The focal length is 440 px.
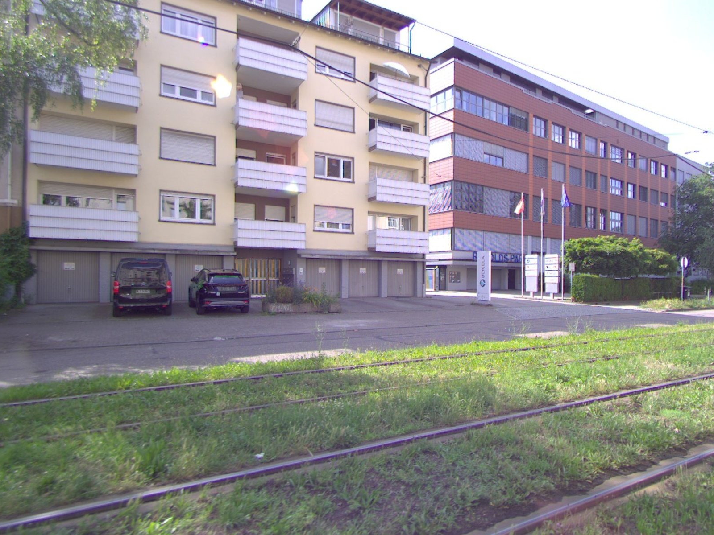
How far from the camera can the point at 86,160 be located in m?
18.6

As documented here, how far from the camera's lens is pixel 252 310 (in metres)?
17.1

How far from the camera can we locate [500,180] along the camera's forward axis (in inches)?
1727

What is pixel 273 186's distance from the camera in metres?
22.5

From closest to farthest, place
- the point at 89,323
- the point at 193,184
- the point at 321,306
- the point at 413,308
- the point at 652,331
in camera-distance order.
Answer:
the point at 652,331, the point at 89,323, the point at 321,306, the point at 413,308, the point at 193,184

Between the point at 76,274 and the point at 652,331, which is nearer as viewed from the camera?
the point at 652,331

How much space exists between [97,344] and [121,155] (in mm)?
11183

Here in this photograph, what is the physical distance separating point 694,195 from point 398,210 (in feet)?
123

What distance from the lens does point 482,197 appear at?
1676 inches

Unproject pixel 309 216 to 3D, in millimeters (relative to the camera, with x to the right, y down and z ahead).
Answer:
(-2583, -2716, 24207)

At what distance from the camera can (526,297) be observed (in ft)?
89.5

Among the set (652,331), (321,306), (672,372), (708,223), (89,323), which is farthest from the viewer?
(708,223)

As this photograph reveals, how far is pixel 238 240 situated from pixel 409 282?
11157mm

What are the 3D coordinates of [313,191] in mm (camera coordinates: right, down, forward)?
(-2401, -4000, 24312)

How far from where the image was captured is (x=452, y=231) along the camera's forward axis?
40.2 metres

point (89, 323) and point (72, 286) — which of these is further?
point (72, 286)

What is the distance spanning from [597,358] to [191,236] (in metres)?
18.9

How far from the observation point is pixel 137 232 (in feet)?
66.9

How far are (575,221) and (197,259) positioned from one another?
4631 centimetres

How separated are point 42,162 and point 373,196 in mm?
15437

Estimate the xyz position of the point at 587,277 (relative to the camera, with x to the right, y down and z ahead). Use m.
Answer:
(14.09, 0.56, 26.18)

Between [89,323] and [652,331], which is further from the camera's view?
[89,323]

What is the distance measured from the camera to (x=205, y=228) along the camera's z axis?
21.7 m
